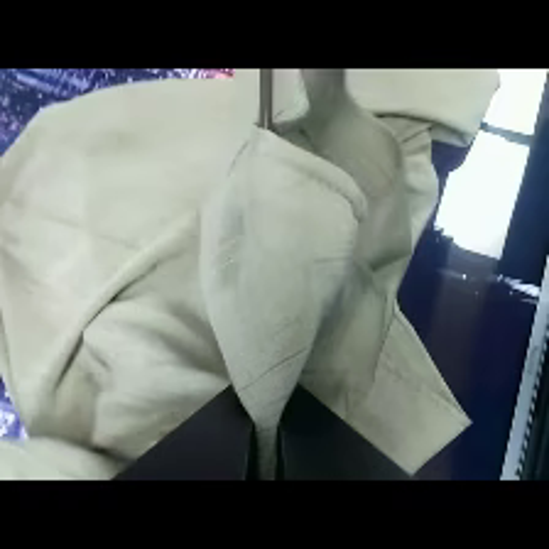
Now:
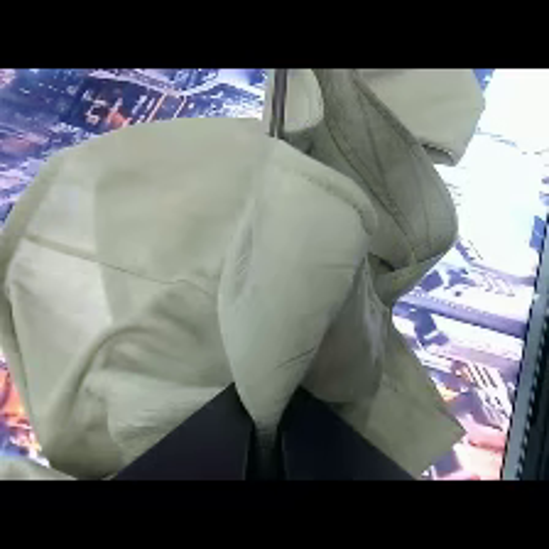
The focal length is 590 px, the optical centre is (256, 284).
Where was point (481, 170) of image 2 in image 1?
[497, 152]
